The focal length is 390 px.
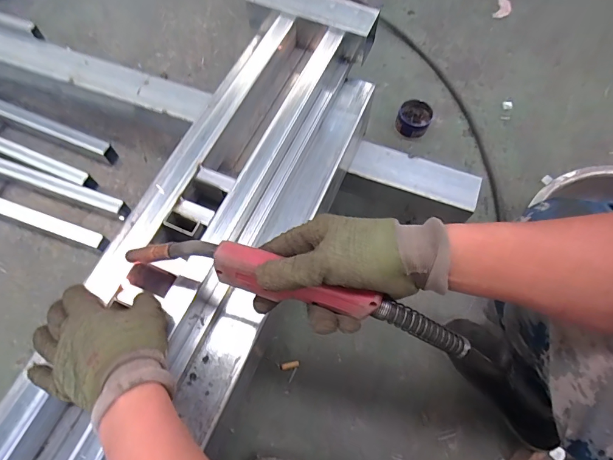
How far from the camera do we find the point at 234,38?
1051 mm

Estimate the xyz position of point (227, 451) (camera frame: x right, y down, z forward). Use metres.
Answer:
(-0.135, 0.379, 0.676)

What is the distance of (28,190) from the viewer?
85.9cm

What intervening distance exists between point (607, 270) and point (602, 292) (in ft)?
0.057

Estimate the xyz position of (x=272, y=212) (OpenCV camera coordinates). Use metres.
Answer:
(-0.047, -0.025, 0.544)

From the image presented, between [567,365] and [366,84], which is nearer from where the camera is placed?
[567,365]

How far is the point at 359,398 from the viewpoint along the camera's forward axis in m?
0.726

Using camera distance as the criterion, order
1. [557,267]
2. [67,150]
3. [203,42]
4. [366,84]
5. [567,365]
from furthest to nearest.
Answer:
[203,42], [67,150], [366,84], [567,365], [557,267]

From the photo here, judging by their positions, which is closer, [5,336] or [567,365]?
[567,365]

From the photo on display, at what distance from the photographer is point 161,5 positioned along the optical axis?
1118mm

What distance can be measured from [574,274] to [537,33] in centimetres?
112.2

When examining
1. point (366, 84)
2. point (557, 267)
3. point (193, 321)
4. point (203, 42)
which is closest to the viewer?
point (557, 267)

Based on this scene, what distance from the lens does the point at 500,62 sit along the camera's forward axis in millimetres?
1044

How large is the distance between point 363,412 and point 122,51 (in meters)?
1.047

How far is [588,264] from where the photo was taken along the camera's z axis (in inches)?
11.92

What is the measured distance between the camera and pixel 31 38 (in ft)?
2.664

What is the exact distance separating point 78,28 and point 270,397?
3.368ft

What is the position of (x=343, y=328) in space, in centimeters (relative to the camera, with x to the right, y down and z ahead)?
(3.3, 8.6, 34.4)

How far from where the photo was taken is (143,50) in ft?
3.417

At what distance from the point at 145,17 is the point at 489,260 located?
1.150 metres

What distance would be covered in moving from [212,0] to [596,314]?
1197mm

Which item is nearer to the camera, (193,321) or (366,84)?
(193,321)

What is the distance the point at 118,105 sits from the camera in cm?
79.4
